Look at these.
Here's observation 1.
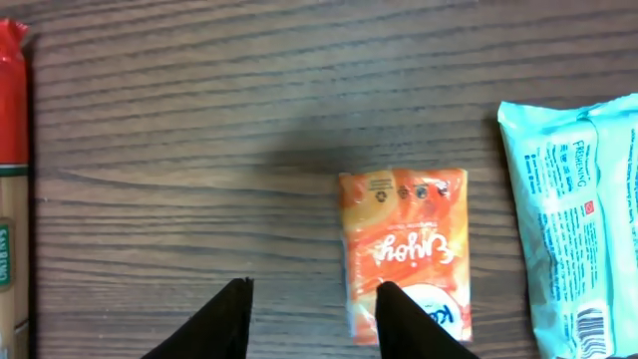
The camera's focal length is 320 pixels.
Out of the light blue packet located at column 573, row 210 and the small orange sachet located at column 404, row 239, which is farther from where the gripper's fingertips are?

the light blue packet

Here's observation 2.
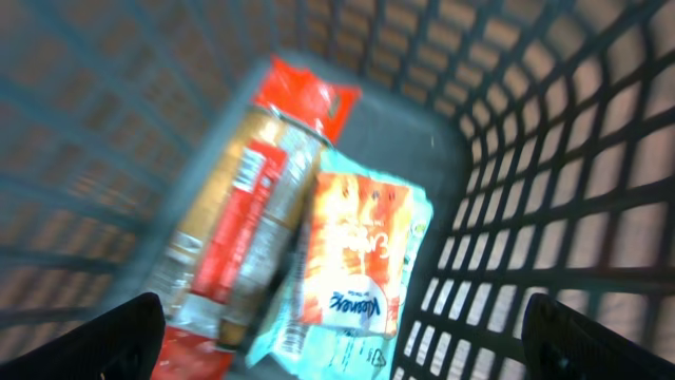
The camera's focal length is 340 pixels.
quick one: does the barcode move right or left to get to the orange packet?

right

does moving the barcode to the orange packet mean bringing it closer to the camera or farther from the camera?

closer

